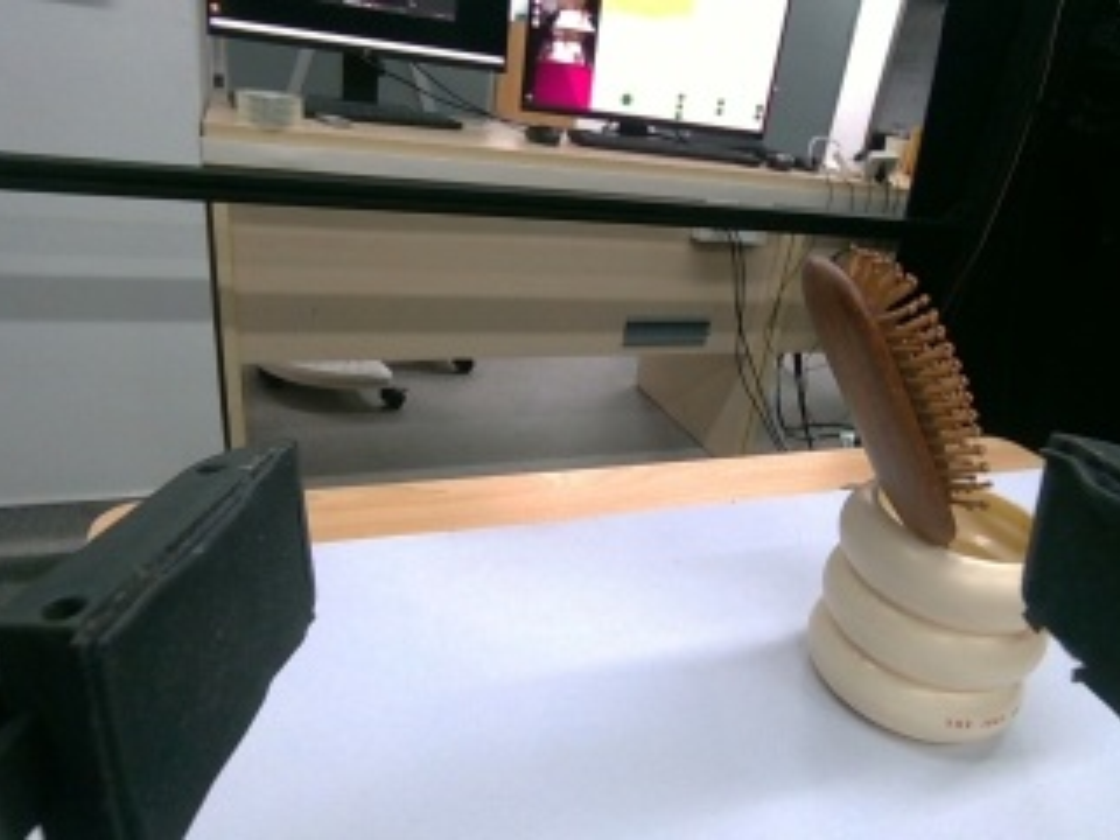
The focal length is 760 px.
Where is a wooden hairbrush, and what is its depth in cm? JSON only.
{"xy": [890, 355], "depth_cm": 28.5}
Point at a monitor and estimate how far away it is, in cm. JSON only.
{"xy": [652, 64], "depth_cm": 173.7}
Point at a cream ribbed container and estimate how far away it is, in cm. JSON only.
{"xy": [925, 645], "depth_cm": 33.2}
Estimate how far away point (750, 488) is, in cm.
59.6
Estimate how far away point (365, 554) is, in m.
0.433
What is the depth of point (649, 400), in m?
2.280
